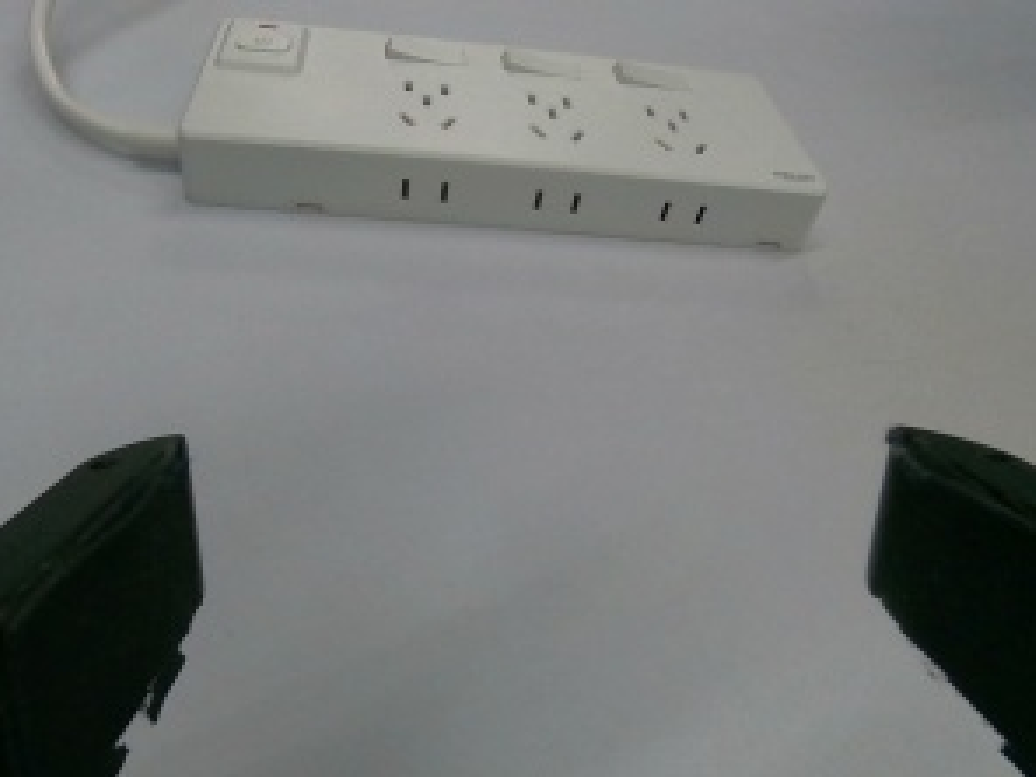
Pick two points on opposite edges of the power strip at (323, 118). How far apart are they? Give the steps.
Physical size: about 27.1 cm
Edge pixels: (44, 96), (811, 159)
Apparent size = sqrt((811 - 44)^2 + (159 - 96)^2) = 770 px
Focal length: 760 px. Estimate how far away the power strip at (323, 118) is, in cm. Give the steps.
Depth = focal length * physical size / apparent size = 760 * 27.1 / 770 = 26.7 cm
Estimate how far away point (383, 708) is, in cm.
14.8
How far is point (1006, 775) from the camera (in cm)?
15.4
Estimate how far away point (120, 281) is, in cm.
21.9
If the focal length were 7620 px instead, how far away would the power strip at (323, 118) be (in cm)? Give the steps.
Depth = focal length * physical size / apparent size = 7620 * 27.1 / 770 = 268.2 cm
